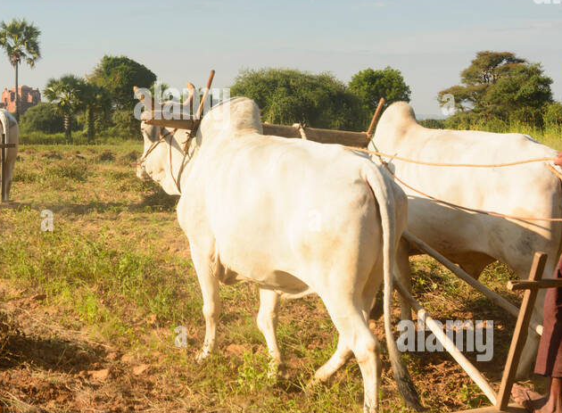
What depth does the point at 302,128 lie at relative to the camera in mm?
6232

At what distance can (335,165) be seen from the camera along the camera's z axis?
419cm

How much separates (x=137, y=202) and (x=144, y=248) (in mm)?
4601

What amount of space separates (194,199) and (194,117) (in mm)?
1281

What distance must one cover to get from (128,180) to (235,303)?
31.0ft

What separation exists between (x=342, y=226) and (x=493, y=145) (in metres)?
2.02

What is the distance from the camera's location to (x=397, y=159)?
5.87 m

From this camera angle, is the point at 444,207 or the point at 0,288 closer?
the point at 444,207

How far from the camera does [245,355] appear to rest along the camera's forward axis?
5096mm

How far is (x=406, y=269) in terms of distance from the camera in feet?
19.5

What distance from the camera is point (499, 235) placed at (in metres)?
5.27

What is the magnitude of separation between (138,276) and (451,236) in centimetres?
316

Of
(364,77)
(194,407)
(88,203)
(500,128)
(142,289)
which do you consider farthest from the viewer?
(364,77)

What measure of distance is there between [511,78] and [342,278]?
3440cm

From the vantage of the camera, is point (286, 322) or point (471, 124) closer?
point (286, 322)

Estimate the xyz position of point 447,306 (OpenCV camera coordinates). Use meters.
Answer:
(1.54, 0.92, 6.78)

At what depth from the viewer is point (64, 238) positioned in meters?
8.64

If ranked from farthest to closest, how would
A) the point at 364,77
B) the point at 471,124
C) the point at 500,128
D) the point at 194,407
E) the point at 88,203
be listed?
the point at 364,77 > the point at 471,124 > the point at 500,128 > the point at 88,203 > the point at 194,407

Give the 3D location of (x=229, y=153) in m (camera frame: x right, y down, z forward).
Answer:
(-0.39, -0.40, 5.05)

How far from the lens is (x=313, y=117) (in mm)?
38447

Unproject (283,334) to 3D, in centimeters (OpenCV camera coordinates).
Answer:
(0, 108, 591)

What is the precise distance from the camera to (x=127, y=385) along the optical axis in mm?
4830
